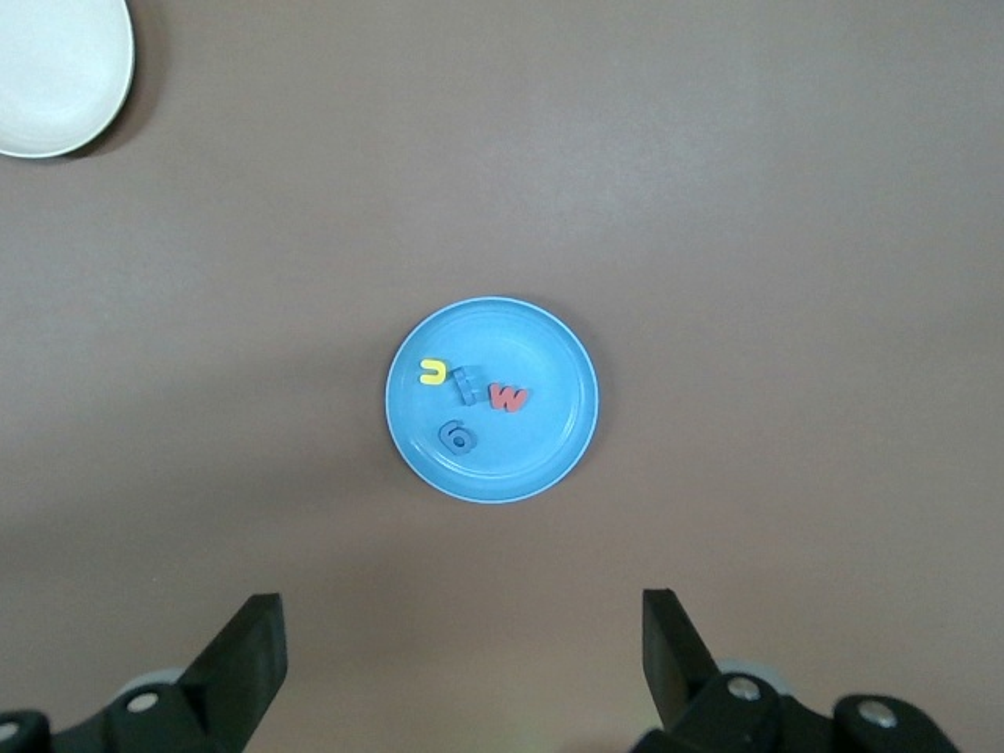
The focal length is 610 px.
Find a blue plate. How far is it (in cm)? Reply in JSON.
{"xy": [534, 463], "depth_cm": 59.2}
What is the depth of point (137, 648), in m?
0.65
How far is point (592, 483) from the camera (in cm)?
60.7
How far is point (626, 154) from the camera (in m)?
0.54
